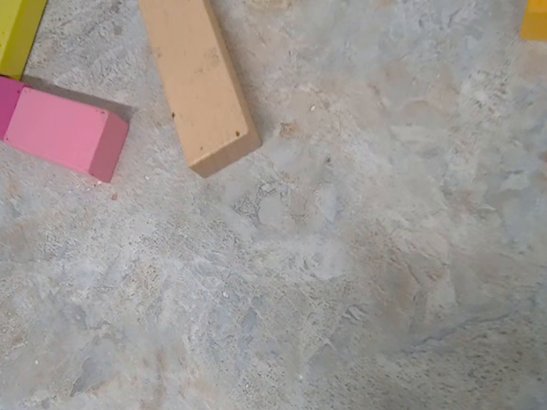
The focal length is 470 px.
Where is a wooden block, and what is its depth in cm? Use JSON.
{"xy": [218, 133], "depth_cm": 19.0}
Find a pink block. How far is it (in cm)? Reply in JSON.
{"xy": [60, 130], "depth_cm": 22.4}
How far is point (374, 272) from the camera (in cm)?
17.2
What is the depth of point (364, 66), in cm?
18.5
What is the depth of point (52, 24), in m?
0.26
